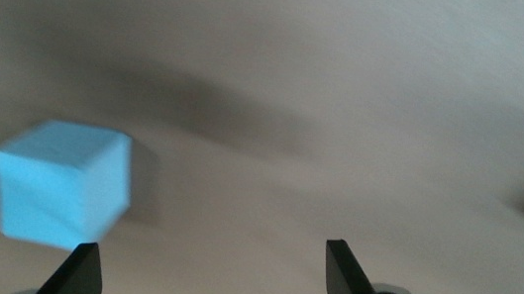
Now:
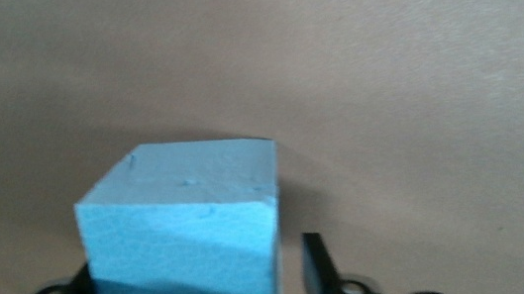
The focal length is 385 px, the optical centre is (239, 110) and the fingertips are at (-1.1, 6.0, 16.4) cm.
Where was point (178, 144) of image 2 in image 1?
[70, 122]
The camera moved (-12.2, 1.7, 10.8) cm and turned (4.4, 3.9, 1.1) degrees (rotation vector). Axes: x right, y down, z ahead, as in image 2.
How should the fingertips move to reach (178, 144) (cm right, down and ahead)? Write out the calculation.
In image 1: (70, 122)
Lens distortion: small
Corrected for the turn = (70, 122) rotated by (-4.4, -3.9, -1.1) degrees = (37, 156)
Disparity in x = 37 − 178 = -141 px
Pixels from centre = 37 − 239 = -202 px
Depth = (focal length × move right − pixels from centre × move ahead) ÷ disparity = (385 × (-12.2) − (-202) × 10.8) ÷ (-141) = (-4697 − (-2181.6)) ÷ (-141) = -2515.4 ÷ (-141) = 17.8 cm
Right of the camera = (x − centre x) × depth ÷ focal length = (178 − 239) × 17.8 ÷ 385 = -2.8 cm
Down from the camera = (y − centre y) × depth ÷ focal length = (144 − 110) × 17.8 ÷ 385 = 1.6 cm
Offset = (right, down, depth) − fingertips = (-2.8, 1.6, 17.8) − (-1.1, 6.0, 16.4) = (-1.7, -4.4, 1.4) cm
Between the fingers? no
